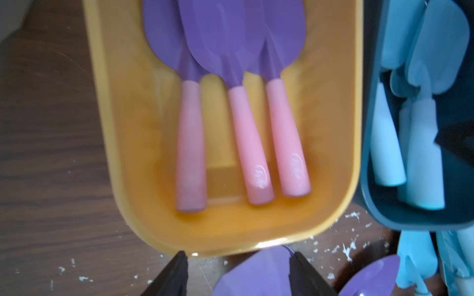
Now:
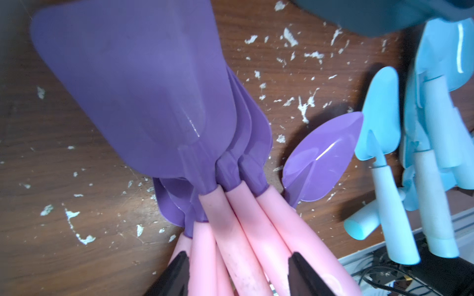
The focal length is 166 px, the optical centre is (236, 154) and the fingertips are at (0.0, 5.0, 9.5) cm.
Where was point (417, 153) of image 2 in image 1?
[458, 279]
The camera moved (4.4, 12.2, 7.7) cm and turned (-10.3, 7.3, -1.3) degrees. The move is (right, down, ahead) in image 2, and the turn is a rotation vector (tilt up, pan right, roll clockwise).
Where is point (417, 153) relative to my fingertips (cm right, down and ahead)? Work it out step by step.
In image 1: (458, 279)
Lens distortion: small, but non-square pixels can throw off triangulation
Depth by eye ≈ 20.1 cm
Right of the camera = (x - centre x) · depth / focal length = (417 - 236) · 20.1 / 166 = 21.9 cm
Down from the camera = (y - centre y) · depth / focal length = (153 - 154) · 20.1 / 166 = -0.1 cm
Offset = (right, down, depth) - fingertips = (21.9, -0.1, 20.1) - (0.0, 5.0, 9.5) = (21.9, -5.1, 10.6) cm
If I closed now, would that point be between the fingertips? no
